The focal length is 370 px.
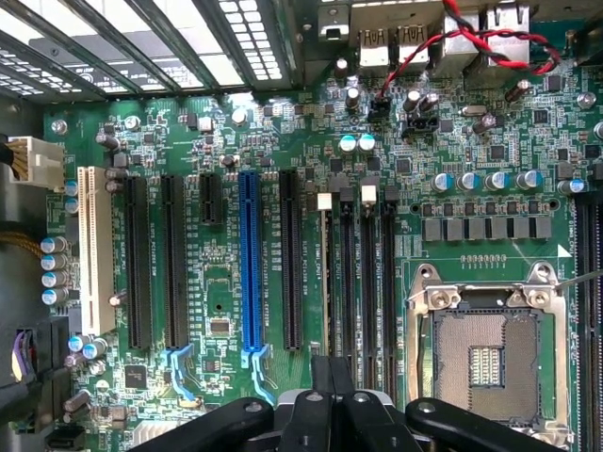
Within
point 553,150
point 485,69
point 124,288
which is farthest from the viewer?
point 124,288

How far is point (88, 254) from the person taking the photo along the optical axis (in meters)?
0.186

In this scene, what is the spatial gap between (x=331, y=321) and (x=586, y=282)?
124 mm

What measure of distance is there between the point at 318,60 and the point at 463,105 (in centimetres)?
7.6

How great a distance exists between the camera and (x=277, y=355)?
0.193 meters

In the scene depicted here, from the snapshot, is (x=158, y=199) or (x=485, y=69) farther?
(x=158, y=199)

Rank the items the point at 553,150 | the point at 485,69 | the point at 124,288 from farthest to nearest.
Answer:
the point at 124,288, the point at 553,150, the point at 485,69

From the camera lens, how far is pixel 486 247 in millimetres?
183

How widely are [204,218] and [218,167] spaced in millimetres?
29

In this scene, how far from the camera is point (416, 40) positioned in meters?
0.170

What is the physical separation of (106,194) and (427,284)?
0.563 ft

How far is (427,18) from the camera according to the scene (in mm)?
162

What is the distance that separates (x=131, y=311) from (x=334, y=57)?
168 mm

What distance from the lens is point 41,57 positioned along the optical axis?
152mm

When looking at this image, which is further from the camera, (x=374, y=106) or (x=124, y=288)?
(x=124, y=288)

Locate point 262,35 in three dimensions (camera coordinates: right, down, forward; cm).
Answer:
(-1.4, -7.3, 13.7)

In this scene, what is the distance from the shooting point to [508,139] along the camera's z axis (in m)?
0.182

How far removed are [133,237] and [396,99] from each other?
0.152m

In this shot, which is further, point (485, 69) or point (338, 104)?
point (338, 104)

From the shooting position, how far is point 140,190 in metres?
0.192

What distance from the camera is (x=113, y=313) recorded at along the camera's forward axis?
19.7cm

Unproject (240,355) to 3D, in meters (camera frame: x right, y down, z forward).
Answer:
(-0.032, 0.066, 0.195)

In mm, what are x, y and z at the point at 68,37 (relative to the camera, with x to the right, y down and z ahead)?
(-87, -72, 137)
